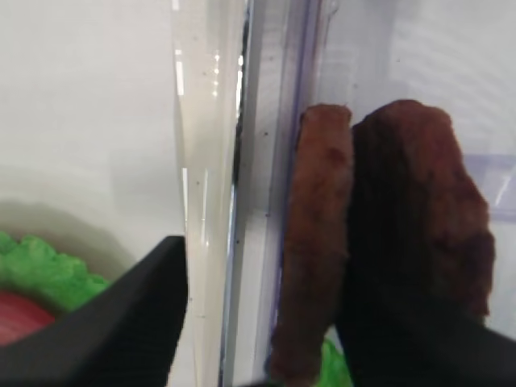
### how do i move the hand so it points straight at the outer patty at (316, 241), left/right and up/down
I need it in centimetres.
right: 1.4; up: 1.9

